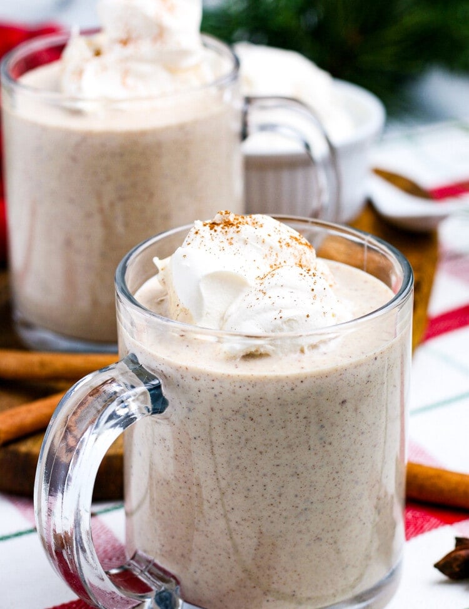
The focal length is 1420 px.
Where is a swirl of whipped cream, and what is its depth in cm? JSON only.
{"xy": [249, 277], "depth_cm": 36.4}
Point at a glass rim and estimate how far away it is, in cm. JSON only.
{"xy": [272, 336], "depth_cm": 34.3}
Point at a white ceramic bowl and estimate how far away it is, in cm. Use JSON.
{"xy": [297, 171], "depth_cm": 55.7}
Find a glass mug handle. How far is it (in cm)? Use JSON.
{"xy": [301, 133], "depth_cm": 51.6}
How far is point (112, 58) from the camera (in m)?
0.475
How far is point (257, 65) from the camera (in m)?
0.567
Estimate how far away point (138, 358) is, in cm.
35.9
